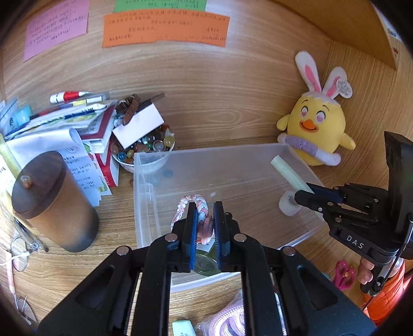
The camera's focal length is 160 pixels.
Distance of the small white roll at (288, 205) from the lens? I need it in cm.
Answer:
23 cm.
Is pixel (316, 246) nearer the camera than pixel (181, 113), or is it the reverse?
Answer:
Pixel (316, 246).
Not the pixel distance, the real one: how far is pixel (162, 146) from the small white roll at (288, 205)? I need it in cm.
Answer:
22 cm.
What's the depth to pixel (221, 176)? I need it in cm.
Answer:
27 cm.
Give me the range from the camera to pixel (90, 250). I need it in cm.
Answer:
15 cm.
